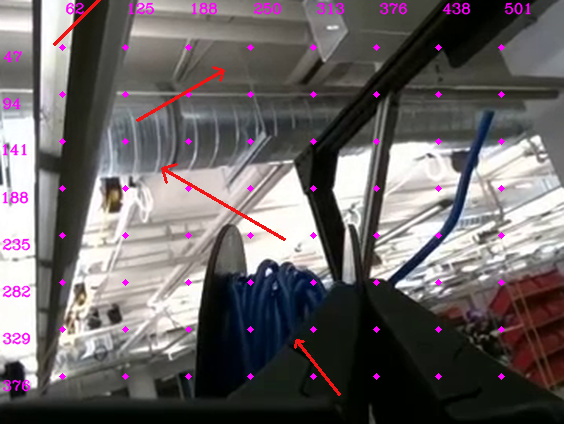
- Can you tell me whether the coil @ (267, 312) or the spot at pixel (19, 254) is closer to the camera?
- the coil @ (267, 312)
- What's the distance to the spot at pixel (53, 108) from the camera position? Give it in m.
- about 1.49 m
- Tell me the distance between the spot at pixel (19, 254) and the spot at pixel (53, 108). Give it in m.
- about 2.95 m
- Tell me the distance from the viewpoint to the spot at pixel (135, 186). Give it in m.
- about 3.67 m
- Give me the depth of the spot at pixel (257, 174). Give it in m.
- about 3.88 m
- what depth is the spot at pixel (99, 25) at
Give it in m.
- about 1.18 m
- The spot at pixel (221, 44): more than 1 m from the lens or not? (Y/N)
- Y
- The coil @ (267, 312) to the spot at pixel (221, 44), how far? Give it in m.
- about 2.79 m
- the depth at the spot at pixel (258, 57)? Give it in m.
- about 2.93 m
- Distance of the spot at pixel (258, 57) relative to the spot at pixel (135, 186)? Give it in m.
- about 1.37 m
